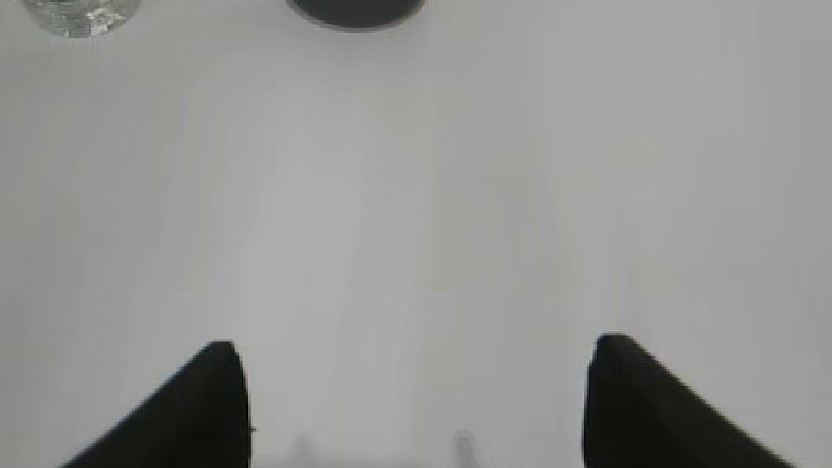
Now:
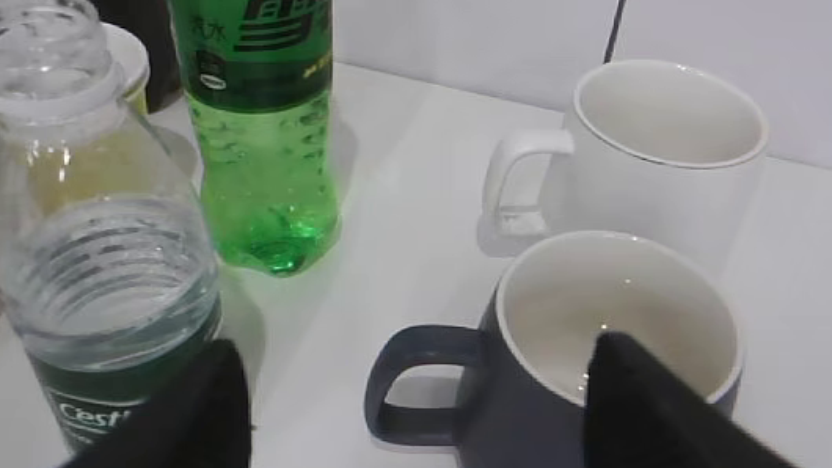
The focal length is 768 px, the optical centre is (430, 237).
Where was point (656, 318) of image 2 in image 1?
out of view
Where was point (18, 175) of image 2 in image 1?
out of view
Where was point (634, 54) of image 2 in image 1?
out of view
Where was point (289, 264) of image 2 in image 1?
out of view
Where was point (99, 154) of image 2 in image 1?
out of view
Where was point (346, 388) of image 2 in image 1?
out of view
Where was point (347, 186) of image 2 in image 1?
out of view
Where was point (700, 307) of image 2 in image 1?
out of view
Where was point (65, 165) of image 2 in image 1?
out of view
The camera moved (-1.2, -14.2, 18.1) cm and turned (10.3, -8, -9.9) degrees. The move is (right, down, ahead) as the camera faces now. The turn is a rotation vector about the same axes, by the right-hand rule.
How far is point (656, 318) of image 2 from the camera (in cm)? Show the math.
In image 1: out of view, so can't triangulate
Estimated depth ≈ 26.5 cm
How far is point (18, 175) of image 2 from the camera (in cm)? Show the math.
In image 1: out of view, so can't triangulate
Estimated depth ≈ 18.4 cm
